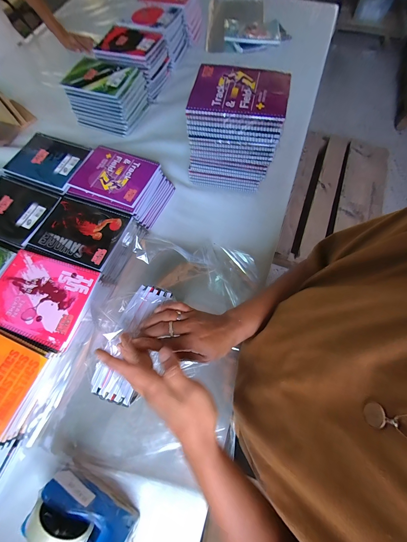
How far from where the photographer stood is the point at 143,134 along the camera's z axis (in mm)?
754

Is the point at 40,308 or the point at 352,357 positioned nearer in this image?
the point at 352,357

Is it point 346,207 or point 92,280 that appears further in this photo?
point 346,207

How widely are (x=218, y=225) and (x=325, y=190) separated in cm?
107.6

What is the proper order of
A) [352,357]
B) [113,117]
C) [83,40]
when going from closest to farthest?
1. [352,357]
2. [113,117]
3. [83,40]

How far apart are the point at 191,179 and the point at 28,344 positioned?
547mm

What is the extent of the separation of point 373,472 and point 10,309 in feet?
1.920

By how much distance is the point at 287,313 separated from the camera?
0.939ft

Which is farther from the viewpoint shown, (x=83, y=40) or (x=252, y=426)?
(x=83, y=40)

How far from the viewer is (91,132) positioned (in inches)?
30.44

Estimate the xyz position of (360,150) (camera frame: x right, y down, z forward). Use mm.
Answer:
(1065, -823, 1501)

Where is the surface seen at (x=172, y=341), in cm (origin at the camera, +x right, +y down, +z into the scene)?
(-4.0, 9.2, 28.5)

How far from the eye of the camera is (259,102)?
0.432 m

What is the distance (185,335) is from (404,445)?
0.214 metres

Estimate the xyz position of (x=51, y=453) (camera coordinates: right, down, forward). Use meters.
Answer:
(-0.287, 0.345, 0.417)

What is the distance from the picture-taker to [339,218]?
4.241 feet

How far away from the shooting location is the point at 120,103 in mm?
648

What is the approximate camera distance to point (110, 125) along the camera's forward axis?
0.717 m

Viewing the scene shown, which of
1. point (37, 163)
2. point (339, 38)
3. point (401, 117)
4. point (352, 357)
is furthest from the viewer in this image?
point (339, 38)

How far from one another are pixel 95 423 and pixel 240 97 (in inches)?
28.06

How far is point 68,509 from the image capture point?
0.337 metres

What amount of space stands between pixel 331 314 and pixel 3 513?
25.32 inches

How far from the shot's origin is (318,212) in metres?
1.327
